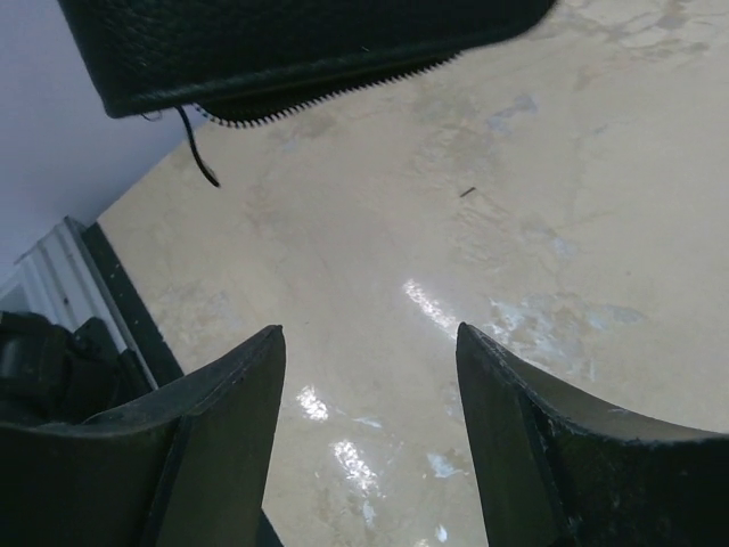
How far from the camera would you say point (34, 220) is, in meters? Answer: 0.609 m
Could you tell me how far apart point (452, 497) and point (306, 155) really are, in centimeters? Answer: 40.0 cm
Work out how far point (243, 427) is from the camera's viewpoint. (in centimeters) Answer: 10.0 cm
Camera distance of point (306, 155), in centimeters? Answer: 54.0 cm
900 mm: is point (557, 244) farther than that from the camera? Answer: Nope
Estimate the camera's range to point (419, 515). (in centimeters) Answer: 34.3 cm
